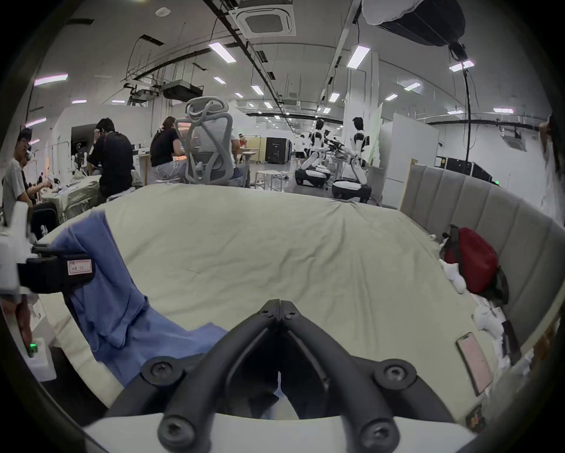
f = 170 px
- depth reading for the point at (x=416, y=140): 2.08 meters
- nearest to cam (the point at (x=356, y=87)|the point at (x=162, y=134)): The point at (x=162, y=134)
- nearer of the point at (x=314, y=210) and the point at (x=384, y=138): The point at (x=314, y=210)
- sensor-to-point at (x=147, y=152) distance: 1.85 meters
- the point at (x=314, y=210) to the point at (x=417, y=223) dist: 0.63 meters
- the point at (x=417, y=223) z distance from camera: 0.77 meters
